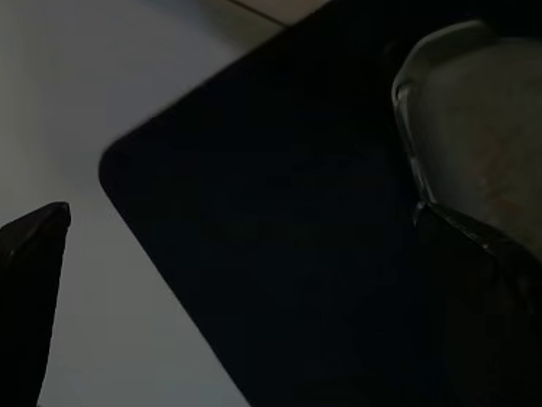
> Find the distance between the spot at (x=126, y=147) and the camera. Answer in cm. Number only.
52.6
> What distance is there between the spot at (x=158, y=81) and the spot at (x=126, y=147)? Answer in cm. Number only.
6.7
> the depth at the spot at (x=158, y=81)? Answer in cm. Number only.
51.3
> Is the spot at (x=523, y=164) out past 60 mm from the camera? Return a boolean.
True
